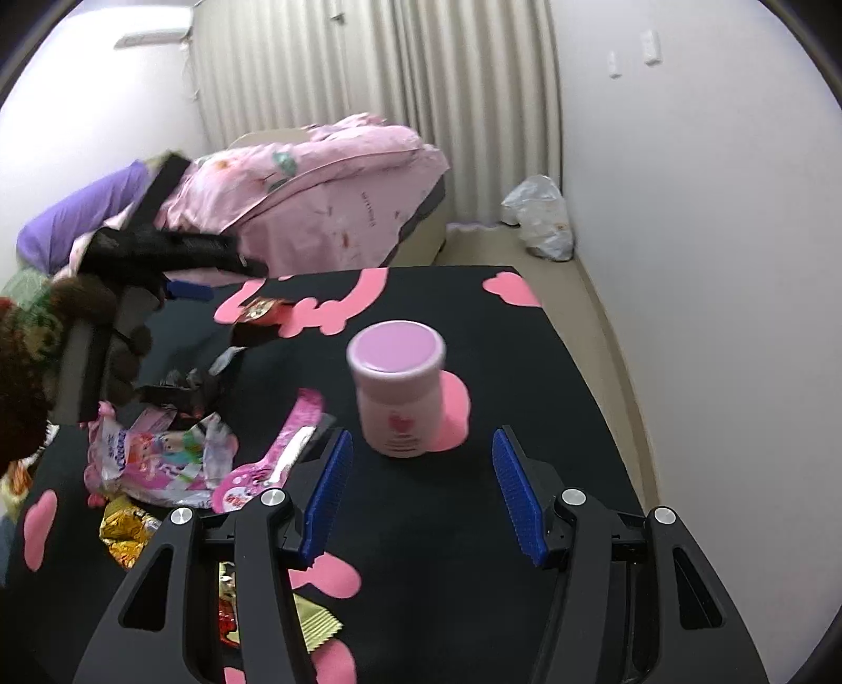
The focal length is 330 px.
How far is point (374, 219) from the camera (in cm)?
74.1
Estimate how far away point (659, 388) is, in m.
0.633
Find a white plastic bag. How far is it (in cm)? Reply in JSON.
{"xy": [542, 215], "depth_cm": 145.0}
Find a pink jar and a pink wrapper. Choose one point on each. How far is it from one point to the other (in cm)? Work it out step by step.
Pink jar: at (398, 389), depth ≈ 15.4 cm
Pink wrapper: at (284, 452), depth ≈ 16.9 cm
Offset across the image ≈ 7.8 cm
Depth offset = 16.9 − 15.4 = 1.5 cm
Total distance = √(offset across the image² + depth offset²) = √(7.8² + 1.5²) = 7.9 cm
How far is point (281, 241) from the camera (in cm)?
46.0
